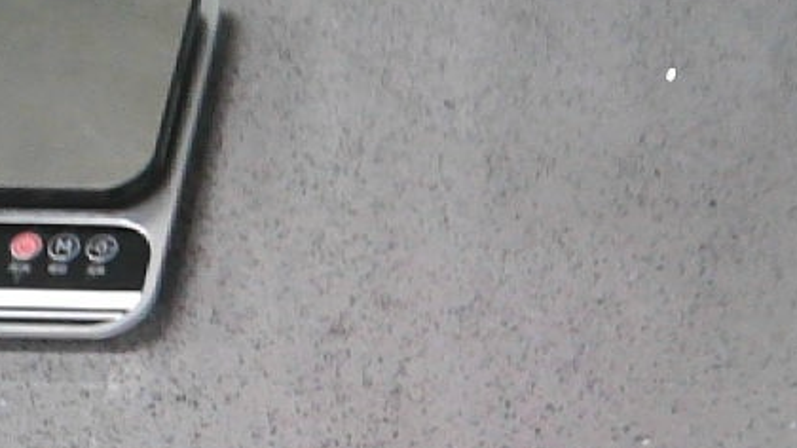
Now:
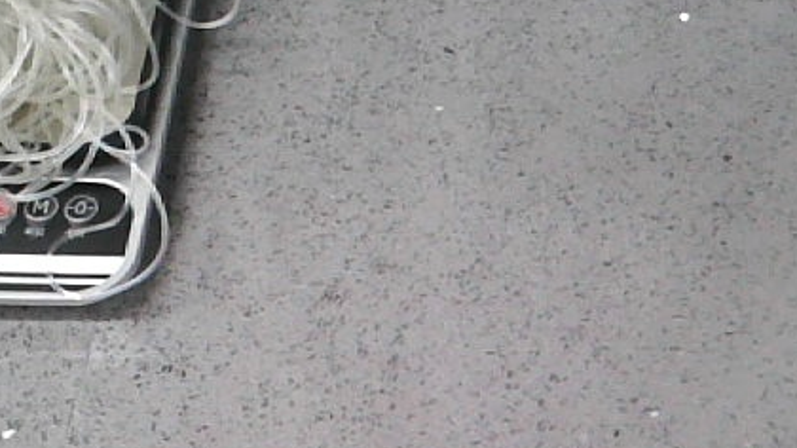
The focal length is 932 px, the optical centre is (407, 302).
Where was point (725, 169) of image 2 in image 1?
[711, 214]
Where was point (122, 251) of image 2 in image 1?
[140, 287]
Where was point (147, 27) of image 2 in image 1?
[165, 86]
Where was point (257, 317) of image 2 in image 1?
[266, 351]
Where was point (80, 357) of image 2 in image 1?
[97, 388]
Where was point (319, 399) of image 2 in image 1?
[325, 427]
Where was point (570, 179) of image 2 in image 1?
[564, 222]
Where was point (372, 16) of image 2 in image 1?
[377, 73]
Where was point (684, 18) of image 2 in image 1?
[671, 75]
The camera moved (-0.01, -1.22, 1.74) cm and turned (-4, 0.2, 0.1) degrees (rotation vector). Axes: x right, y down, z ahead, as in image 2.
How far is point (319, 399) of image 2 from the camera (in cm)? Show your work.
Match in image 1: (325, 427)
Lens distortion: small
Without the rotation = (325, 427) rotated by (4, -0.2, -0.1) degrees = (322, 361)
Parallax in y = 361 − 399 = -38 px
Pixels from centre = 361 − 302 = 59 px
Depth = (focal length × move down − pixels from centre × move ahead) / parallax = (932 × (-1.22) − 59 × 1.74) / (-38) = (-1137.04 − 102.66) / (-38) = -1239.7 / (-38) = 32.6 cm
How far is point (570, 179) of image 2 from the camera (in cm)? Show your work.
Match in image 1: (564, 222)
Lens distortion: small
Without the rotation = (564, 222) rotated by (4, -0.2, -0.1) degrees = (562, 156)
Parallax in y = 156 − 179 = -23 px
Pixels from centre = 156 − 302 = -146 px
Depth = (focal length × move down − pixels from centre × move ahead) / parallax = (932 × (-1.22) − (-146) × 1.74) / (-23) = (-1137.04 − (-254.04)) / (-23) = -883 / (-23) = 38.4 cm
